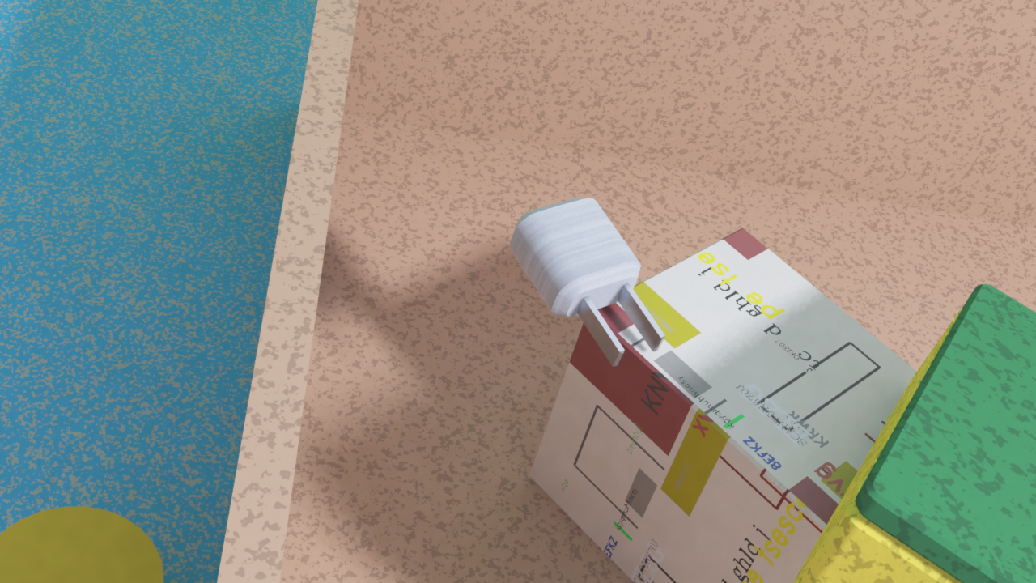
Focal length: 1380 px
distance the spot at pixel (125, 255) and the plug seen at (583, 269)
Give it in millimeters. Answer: 172 mm
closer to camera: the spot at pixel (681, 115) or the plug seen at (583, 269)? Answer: the plug seen at (583, 269)
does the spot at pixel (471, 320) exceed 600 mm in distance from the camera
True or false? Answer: false
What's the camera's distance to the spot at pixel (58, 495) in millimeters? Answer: 376 mm
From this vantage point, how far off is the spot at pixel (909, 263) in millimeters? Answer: 521 mm
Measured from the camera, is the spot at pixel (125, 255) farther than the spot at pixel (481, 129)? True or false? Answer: false
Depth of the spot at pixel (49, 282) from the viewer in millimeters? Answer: 429 mm
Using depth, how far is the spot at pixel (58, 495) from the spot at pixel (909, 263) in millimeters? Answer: 315 mm
